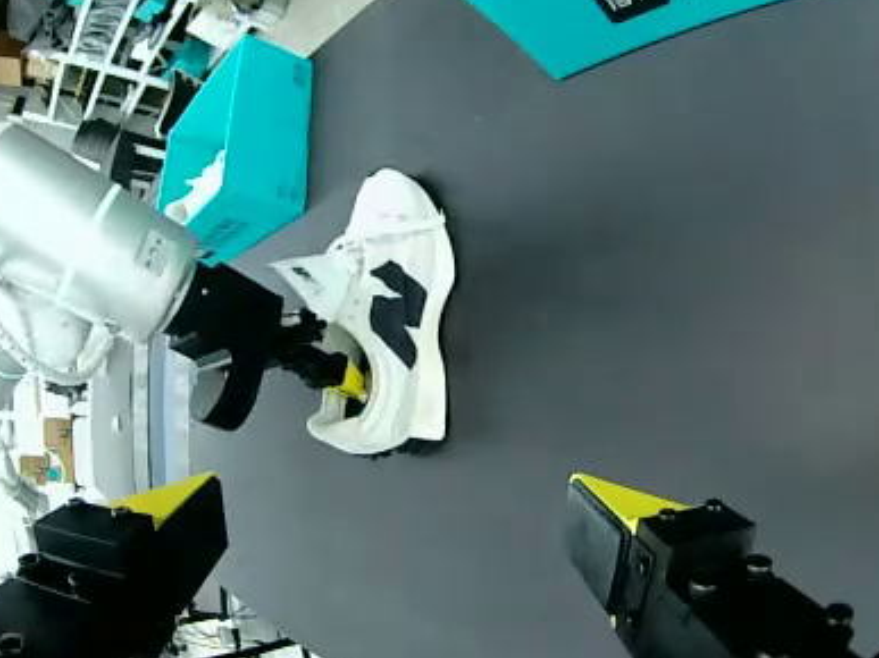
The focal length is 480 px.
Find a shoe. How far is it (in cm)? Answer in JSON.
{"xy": [382, 282], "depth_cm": 43.8}
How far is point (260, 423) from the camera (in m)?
0.72
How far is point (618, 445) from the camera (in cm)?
32.3
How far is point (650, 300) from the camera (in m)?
0.32
